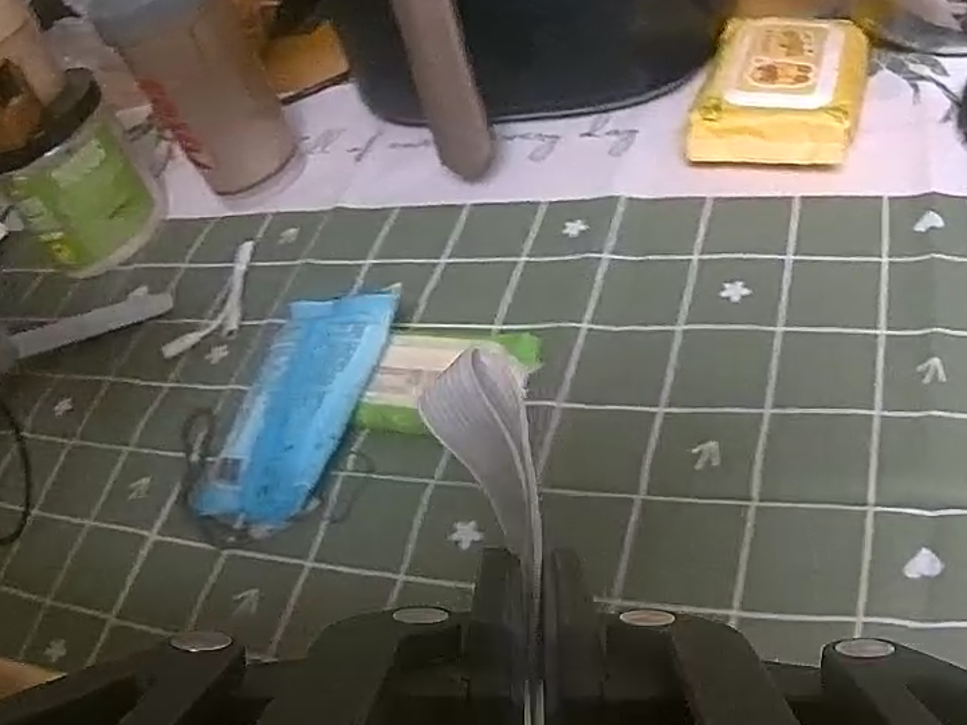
Q: Estimate the actual length of the blue pack @ (285, 432). In inches, please.
A: It measures roughly 5.0 in.
Q: I need to know which of the shaker bottle @ (157, 8) and the blue pack @ (285, 432) is farther from the camera.
A: the shaker bottle
Q: Determine the distance from the blue pack @ (285, 432) to the shaker bottle @ (157, 8). In inches, please.
A: Straight line: 10.7 in.
